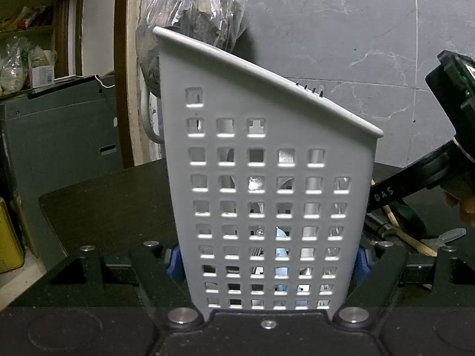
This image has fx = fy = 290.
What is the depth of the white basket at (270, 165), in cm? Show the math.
Physical size ≈ 6.6 cm
Edges: (168, 173), (372, 169)
Size in pixels = sqrt((372 - 168)^2 + (173 - 169)^2) = 204 px
Depth = focal length * physical size / size in pixels = 290 * 6.6 / 204 = 9.4 cm
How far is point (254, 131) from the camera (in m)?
0.085
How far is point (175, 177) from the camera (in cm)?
9.3
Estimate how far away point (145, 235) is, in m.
0.276
